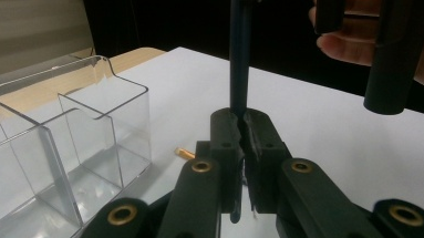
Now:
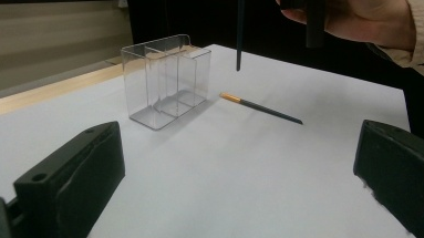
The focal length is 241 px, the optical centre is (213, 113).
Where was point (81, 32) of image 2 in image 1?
[27, 23]
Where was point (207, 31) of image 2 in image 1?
[179, 23]
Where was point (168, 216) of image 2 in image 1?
out of view
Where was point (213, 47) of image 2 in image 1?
[177, 51]
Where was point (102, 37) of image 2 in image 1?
[56, 28]
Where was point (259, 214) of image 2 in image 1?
out of view
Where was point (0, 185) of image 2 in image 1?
out of view
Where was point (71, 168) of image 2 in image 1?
on the gripper
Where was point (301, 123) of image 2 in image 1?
hidden
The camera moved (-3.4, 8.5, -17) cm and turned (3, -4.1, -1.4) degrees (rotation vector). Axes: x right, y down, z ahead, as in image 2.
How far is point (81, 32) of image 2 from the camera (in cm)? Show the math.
In image 1: (27, 23)
Lens distortion: small
With the camera's turn undone = (27, 23) rotated by (-3, 4.1, 1.4) degrees = (58, 37)
Shift in x = 58 - 81 = -23 px
Pixels from centre = 58 - 213 = -155 px
Depth = (focal length * move right - pixels from centre * move ahead) / shift = (241 * (-3.4) - (-155) * (-17)) / (-23) = (-819.4 - 2635) / (-23) = -3454.4 / (-23) = 150.2 cm
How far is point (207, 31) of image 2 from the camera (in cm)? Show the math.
In image 1: (179, 23)
Lens distortion: small
With the camera's turn undone = (179, 23) rotated by (-3, 4.1, 1.4) degrees = (199, 37)
Shift in x = 199 - 207 = -8 px, too small to triangulate
Estimated depth ≈ 131.9 cm
